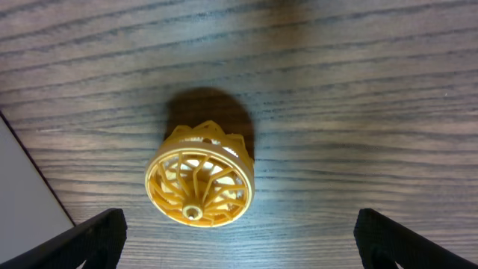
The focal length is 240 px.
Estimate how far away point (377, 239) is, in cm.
8.0
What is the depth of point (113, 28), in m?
0.101
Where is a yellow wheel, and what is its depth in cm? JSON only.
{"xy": [199, 170], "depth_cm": 10.4}
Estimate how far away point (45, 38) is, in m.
0.105
